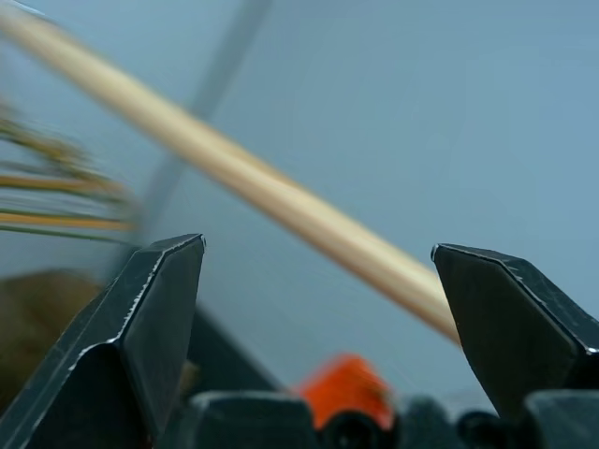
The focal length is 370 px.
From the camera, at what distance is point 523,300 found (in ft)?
0.227

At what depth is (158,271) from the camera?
7.2cm

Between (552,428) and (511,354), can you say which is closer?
(552,428)

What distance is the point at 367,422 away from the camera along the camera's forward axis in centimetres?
6.1

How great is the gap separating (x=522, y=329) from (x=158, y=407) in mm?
69

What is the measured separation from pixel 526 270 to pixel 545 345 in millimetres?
17

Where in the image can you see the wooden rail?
(281, 210)

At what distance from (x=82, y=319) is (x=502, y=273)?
3.11 inches

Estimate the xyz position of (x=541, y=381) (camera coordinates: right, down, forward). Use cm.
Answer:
(4.3, 2.8, 6.4)

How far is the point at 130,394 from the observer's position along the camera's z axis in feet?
0.202

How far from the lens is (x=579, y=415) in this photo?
0.050 meters

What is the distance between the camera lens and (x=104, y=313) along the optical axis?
6.1cm

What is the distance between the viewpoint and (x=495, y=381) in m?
0.074

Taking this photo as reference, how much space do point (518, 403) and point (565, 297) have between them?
22 millimetres

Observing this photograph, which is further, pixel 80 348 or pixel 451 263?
pixel 451 263

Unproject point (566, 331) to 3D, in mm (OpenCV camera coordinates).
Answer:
(45, 18, 61)

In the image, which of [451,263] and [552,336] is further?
[451,263]

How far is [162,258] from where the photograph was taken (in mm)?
75
